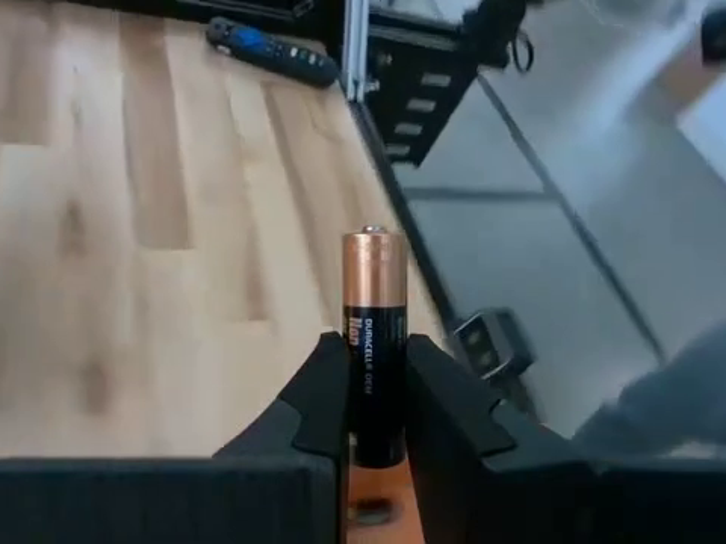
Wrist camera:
### how far is it pixel <723, 148> to pixel <560, 92>
a. 1.5 feet b. 2.9 feet
b. 2.9 feet

### Please report the distance between the lens and pixel <586, 322>.
a. 1.1 feet b. 0.5 feet c. 5.3 feet d. 2.4 feet
c. 5.3 feet

### Which sits further from the lens, pixel <690, 236> or pixel <723, 148>?
a. pixel <723, 148> b. pixel <690, 236>
a. pixel <723, 148>

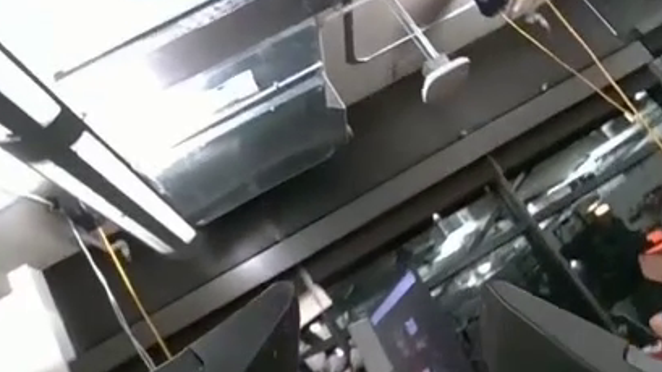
### how far is it pixel <381, 38> to pixel <643, 80>
a. 3.8 feet b. 6.5 feet c. 2.2 feet d. 11.3 feet
b. 6.5 feet

### Please report the distance between the lens and pixel <654, 139>.
a. 11.9 feet b. 6.2 feet c. 3.3 feet
a. 11.9 feet

### Which sits further from the lens, pixel <140, 177> or pixel <581, 4>?
a. pixel <581, 4> b. pixel <140, 177>
a. pixel <581, 4>

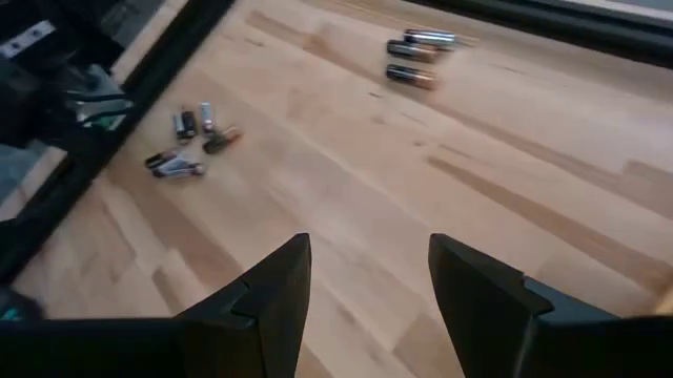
### how far is it pixel <402, 23> to pixel <492, 236>
a. 0.5 feet b. 0.8 feet c. 0.4 feet
b. 0.8 feet

### Please report the distance between the lens and pixel <283, 218>.
a. 2.8 feet b. 1.8 feet c. 1.1 feet d. 0.7 feet
c. 1.1 feet

### Which sits further from the lens, pixel <492, 236> or pixel <218, 260>?
a. pixel <492, 236> b. pixel <218, 260>
b. pixel <218, 260>

